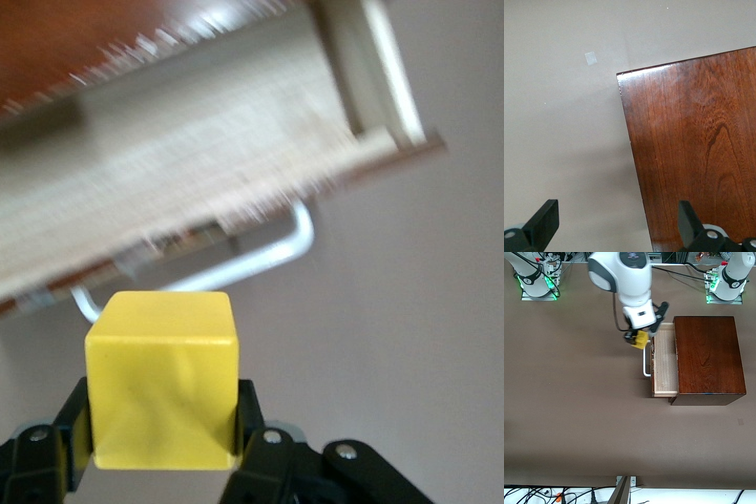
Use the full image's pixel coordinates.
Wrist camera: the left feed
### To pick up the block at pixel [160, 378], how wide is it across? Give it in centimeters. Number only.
5.0

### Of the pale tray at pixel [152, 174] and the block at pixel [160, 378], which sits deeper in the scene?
pale tray

